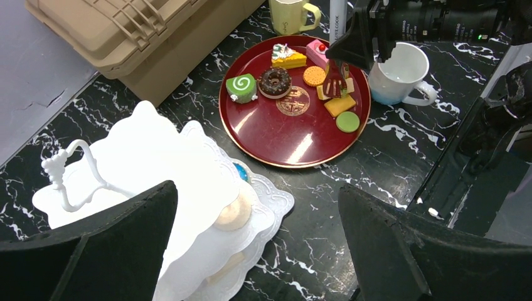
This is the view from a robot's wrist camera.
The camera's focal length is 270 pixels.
Would the white mug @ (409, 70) appear on the right or left if this photo were shown mirrored?
A) left
B) right
Answer: A) left
Of the white mug and the yellow cake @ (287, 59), how many sit further left in the photo than the yellow cake: one or none?
A) one
B) none
Answer: B) none
